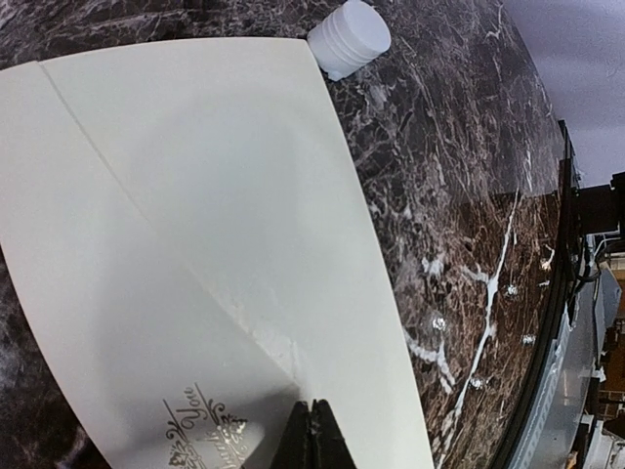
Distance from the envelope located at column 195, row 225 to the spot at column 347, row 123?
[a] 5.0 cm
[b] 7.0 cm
b
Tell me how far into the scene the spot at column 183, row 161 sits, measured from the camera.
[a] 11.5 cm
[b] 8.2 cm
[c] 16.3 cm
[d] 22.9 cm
b
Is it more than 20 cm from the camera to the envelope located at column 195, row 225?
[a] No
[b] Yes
a
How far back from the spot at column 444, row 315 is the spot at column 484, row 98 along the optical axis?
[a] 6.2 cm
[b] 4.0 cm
a
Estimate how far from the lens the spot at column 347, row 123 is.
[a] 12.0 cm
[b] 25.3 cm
a
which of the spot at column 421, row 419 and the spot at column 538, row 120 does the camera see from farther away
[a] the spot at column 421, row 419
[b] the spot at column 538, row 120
b
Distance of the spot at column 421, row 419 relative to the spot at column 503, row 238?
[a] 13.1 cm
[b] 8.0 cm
a
